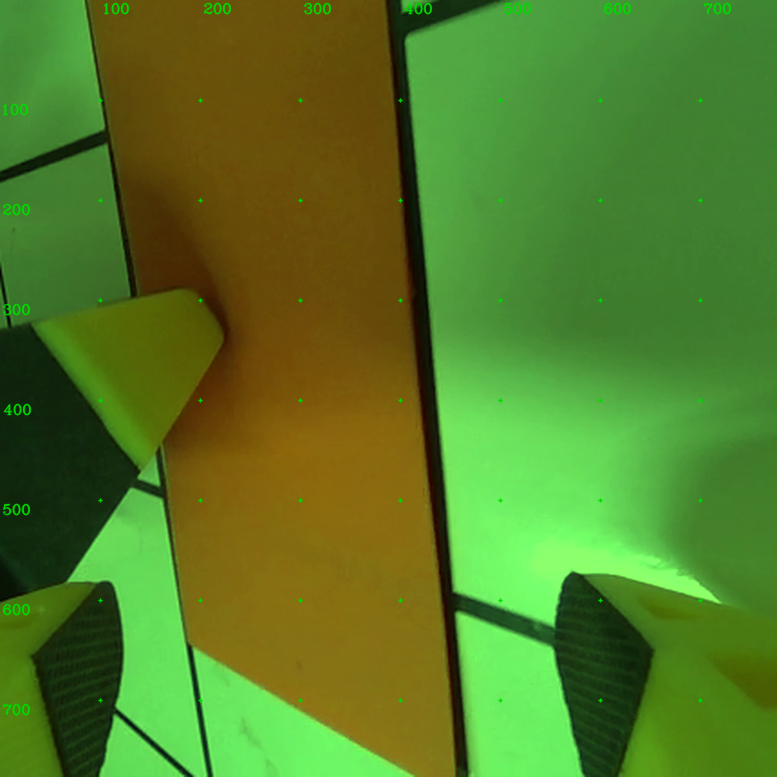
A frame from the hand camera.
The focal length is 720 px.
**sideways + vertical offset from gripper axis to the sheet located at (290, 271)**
The move is 0.4 inches to the left and 0.9 inches up.

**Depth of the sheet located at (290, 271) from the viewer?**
Roughly 5.7 inches from the viewpoint.

